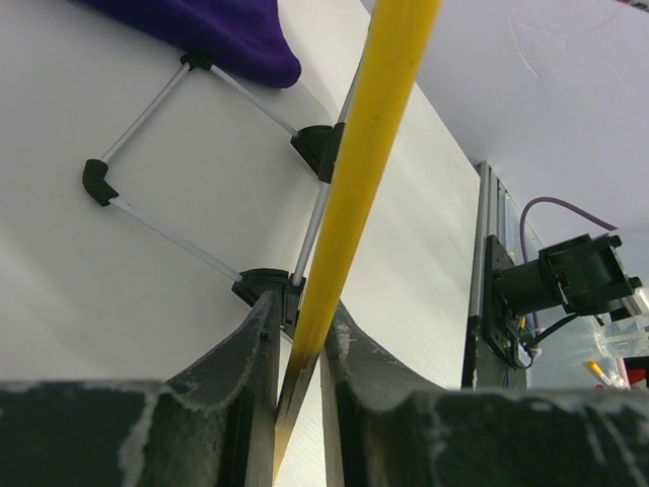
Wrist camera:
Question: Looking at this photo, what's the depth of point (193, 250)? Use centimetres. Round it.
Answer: Estimated at 25 centimetres.

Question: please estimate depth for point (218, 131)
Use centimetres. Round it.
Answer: Approximately 31 centimetres.

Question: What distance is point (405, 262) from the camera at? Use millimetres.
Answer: Estimated at 444 millimetres.

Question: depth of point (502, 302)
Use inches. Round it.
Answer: Depth: 22 inches.

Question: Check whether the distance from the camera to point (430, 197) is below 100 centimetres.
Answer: yep

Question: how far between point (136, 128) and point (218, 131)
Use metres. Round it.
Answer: Best guess: 0.07 metres.

